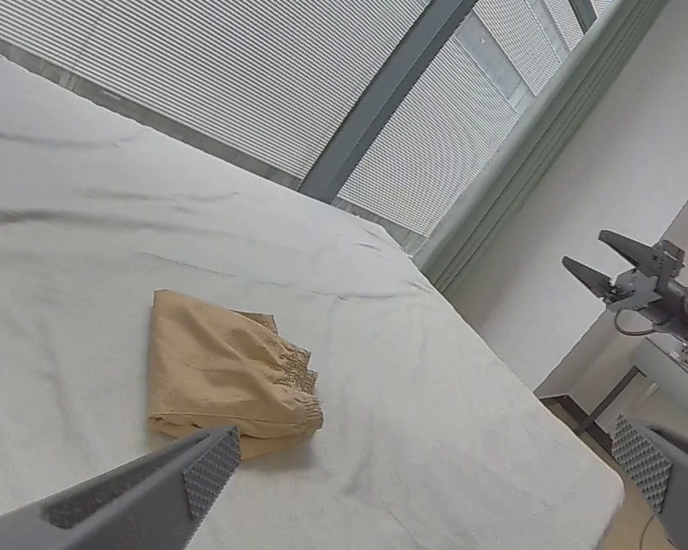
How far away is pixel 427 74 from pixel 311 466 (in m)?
1.546

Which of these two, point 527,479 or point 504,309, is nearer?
point 527,479

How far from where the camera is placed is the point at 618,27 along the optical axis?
1.614 m

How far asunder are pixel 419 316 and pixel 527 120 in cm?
128.8

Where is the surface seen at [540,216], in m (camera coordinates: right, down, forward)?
(1.117, -0.328, 2.104)

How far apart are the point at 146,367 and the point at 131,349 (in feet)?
0.107

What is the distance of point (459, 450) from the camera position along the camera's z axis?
2.407ft

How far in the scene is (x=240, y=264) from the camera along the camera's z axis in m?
0.851

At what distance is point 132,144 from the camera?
0.989 m

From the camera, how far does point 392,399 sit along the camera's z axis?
76.3 centimetres

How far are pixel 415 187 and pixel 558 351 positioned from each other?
3.803 ft

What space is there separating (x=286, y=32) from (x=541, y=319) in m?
1.855

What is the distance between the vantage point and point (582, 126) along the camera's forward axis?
1.985m

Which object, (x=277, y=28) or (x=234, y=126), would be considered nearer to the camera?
(x=277, y=28)

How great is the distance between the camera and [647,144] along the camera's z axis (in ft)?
5.600

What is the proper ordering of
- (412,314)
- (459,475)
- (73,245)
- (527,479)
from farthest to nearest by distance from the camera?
(412,314), (527,479), (459,475), (73,245)

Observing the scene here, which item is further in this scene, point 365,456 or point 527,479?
point 527,479

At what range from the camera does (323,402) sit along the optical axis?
650 millimetres

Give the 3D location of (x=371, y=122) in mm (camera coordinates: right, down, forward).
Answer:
(101, -611, 1549)

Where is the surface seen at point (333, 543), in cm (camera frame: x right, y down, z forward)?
(-2.3, 32.2, 44.4)

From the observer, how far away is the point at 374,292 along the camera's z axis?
1.175 m

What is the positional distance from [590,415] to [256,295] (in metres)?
2.338

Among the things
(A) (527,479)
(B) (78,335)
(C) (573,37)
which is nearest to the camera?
(B) (78,335)
